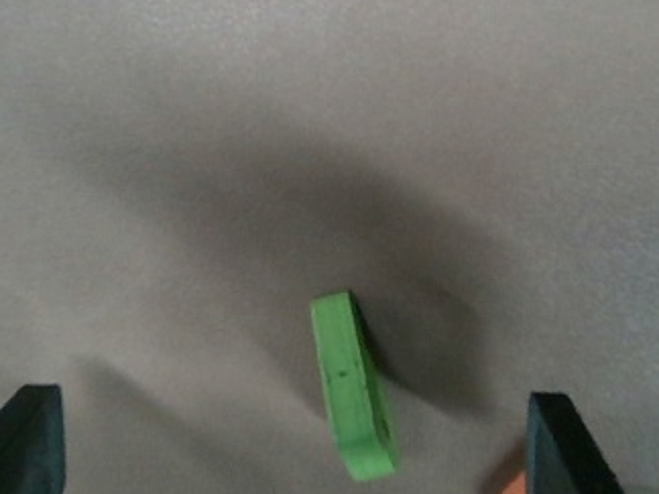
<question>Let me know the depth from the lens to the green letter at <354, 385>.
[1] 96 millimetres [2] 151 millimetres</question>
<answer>2</answer>
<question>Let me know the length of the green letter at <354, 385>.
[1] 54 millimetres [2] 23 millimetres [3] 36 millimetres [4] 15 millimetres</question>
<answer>3</answer>
